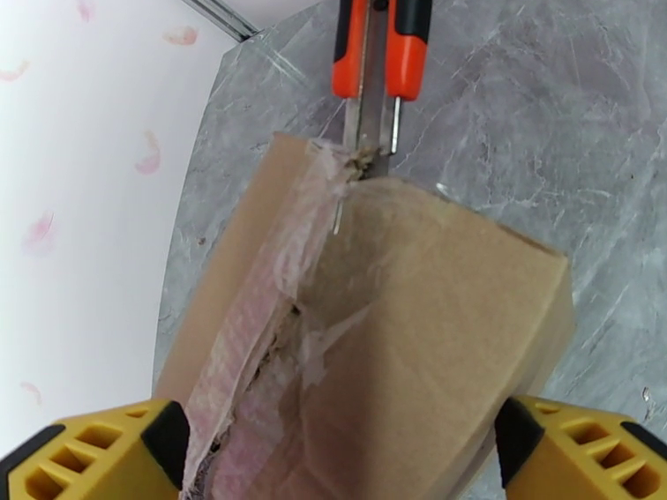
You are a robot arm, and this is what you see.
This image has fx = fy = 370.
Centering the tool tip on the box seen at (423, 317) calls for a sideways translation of 18 millimetres to the right.
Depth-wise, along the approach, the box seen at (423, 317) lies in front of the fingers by 16 millimetres.
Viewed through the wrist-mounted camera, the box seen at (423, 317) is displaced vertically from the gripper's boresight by 24 millimetres up.
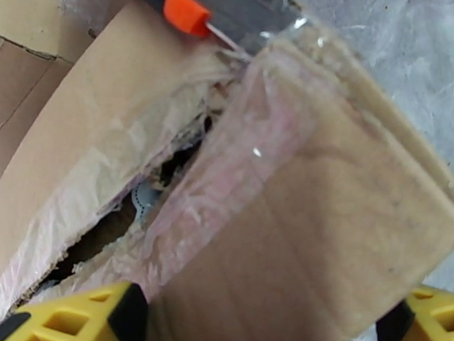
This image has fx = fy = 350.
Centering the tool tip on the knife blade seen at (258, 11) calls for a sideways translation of 3 millimetres to the left.
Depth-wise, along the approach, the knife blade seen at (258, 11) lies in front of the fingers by 31 millimetres.
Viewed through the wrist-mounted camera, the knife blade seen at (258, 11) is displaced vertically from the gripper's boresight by 73 millimetres up.
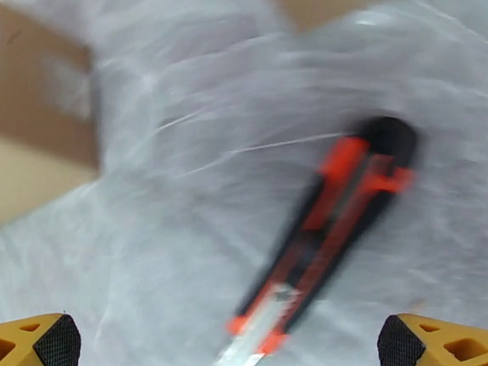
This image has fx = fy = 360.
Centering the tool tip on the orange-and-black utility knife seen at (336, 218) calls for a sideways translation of 51 millimetres to the right.
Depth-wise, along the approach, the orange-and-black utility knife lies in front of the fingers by 78 millimetres.
